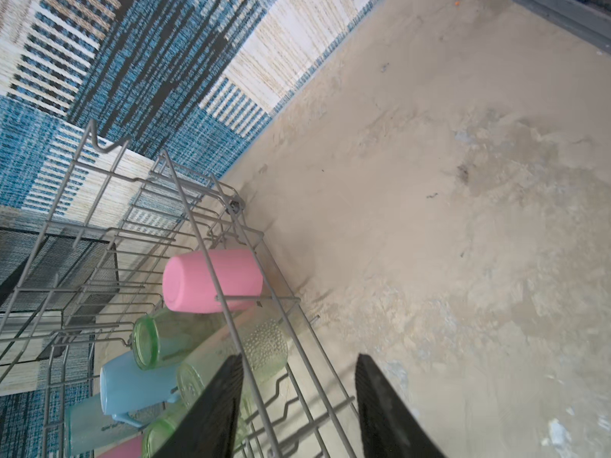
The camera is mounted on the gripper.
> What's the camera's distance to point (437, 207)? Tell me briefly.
Approximately 28.9 centimetres.
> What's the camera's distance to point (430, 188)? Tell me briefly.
Approximately 29.7 centimetres.
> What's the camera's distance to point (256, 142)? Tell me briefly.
Approximately 49.5 centimetres.
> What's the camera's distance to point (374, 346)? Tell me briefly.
Approximately 29.5 centimetres.
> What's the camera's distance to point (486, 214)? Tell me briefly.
Approximately 26.2 centimetres.
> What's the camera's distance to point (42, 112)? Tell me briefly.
Approximately 37.0 centimetres.
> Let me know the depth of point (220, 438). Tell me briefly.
It's 7.3 centimetres away.
